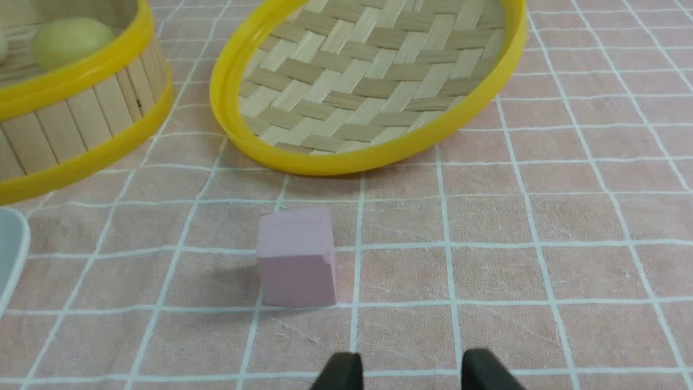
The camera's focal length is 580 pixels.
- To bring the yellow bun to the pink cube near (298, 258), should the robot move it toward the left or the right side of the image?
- right
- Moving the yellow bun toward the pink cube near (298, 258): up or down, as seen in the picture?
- down
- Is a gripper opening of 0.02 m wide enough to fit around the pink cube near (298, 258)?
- nope
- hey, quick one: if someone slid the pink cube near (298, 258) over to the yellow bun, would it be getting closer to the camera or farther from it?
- farther
